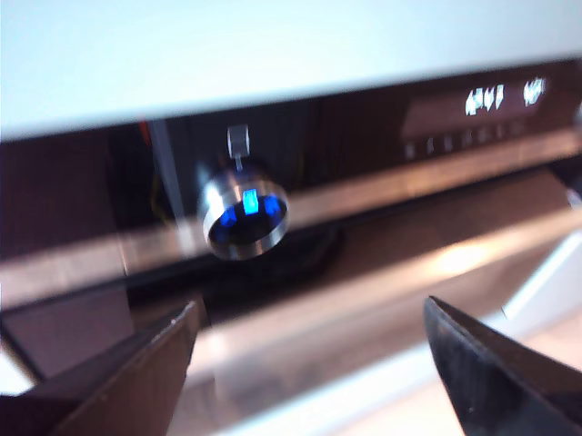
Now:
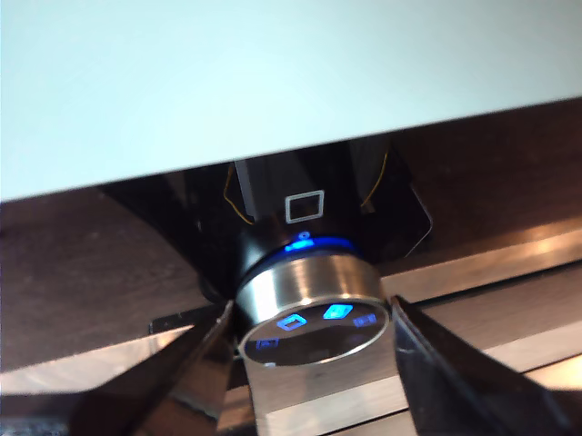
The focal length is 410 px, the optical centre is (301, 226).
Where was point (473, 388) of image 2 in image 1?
on the gripper
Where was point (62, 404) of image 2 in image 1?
on the gripper
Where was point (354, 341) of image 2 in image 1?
[270, 225]
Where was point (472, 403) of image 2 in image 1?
on the gripper
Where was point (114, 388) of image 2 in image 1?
on the gripper
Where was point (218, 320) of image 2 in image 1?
on the gripper
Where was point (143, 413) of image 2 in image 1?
on the gripper
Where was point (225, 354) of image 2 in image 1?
on the gripper
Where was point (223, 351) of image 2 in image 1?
on the gripper
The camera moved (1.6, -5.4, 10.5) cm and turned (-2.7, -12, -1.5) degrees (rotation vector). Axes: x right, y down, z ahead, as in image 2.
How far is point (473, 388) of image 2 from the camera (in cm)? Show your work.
In image 1: it moves with the camera, so can't triangulate
Depth ~ 8.0 cm
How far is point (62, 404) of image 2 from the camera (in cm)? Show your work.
In image 1: it moves with the camera, so can't triangulate
Depth ~ 5.7 cm
